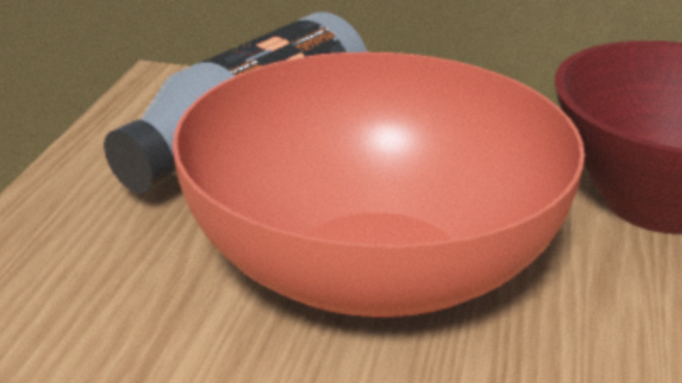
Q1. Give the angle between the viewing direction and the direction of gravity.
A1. 59 deg

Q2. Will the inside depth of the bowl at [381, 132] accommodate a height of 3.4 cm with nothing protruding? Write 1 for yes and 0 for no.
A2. 1

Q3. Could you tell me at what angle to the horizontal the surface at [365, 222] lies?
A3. 0 deg

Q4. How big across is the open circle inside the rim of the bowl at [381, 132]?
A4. 15.7 cm

